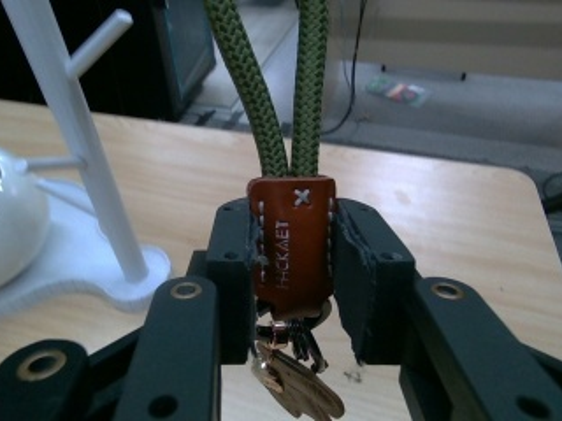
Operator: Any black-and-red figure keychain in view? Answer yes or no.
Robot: No
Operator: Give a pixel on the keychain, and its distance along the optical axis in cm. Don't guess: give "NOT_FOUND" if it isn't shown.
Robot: (290,237), 9.2 cm
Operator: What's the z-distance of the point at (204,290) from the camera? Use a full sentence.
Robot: The point at (204,290) sits 6.9 cm from the camera.
